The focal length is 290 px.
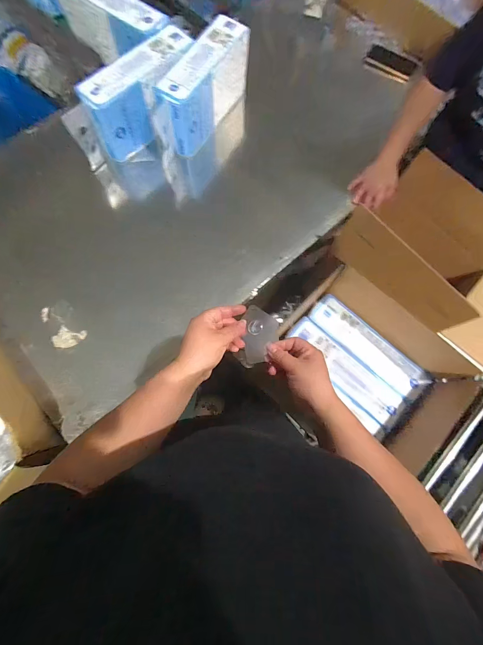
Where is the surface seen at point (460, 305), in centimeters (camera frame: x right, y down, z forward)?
(43.6, -3.3, 57.9)

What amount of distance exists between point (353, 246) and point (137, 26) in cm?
75.4

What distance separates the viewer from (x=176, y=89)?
668mm

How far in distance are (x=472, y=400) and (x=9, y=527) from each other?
121.7 centimetres

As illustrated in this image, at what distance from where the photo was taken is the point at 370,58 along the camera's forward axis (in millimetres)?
895

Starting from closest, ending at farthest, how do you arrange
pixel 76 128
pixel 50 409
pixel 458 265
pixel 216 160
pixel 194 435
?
pixel 194 435 < pixel 50 409 < pixel 76 128 < pixel 458 265 < pixel 216 160

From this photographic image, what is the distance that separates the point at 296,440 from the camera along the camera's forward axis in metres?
0.456

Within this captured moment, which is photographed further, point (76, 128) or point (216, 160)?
point (216, 160)

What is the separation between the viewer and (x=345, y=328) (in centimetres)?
71.8

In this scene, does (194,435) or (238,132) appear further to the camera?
(238,132)

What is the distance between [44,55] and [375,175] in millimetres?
1150

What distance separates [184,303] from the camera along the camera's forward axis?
70.4 centimetres

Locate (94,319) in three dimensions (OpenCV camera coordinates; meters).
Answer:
(-0.341, -0.006, 0.672)

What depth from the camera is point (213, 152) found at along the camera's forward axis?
0.902 meters

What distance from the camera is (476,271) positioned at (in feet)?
2.587

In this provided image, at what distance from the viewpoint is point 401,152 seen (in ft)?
2.409

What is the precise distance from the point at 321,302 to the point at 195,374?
0.429 m

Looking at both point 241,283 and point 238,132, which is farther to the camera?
point 238,132

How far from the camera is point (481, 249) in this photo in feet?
2.463

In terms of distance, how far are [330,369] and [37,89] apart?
1415 mm

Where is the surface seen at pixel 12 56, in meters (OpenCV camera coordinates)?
(-1.046, -1.211, 1.326)

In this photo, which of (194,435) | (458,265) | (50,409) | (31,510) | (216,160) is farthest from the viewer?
(216,160)

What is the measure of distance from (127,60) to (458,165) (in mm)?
821
